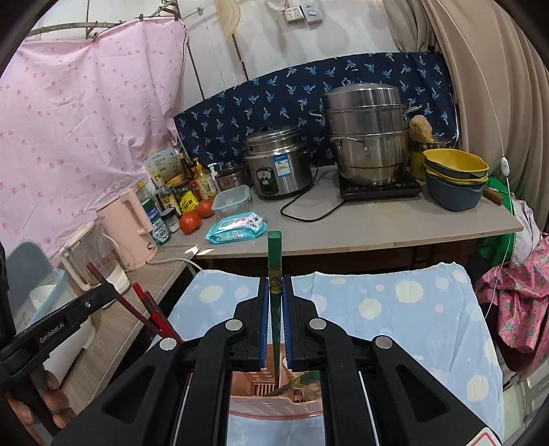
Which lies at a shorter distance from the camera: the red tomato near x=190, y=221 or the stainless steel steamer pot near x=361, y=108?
The stainless steel steamer pot

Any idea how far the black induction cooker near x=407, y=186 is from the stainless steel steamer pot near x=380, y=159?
13.2 cm

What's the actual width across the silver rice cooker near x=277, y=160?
23.8 cm

